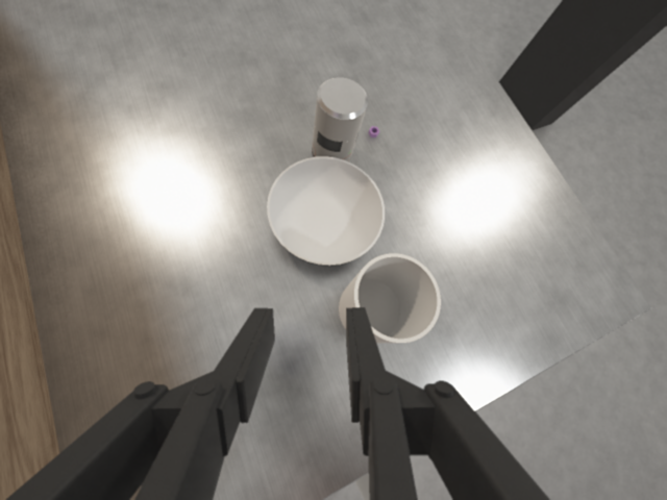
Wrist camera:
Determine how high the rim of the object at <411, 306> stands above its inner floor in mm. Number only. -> 114
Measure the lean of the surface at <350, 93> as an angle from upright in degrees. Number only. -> 90
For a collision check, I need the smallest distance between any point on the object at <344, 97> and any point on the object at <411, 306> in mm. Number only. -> 180
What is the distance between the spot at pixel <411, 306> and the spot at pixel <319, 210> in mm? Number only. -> 193
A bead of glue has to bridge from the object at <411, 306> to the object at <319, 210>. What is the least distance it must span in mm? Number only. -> 21
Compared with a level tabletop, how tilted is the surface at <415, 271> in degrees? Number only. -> 90
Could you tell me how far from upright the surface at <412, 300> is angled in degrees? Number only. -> 1
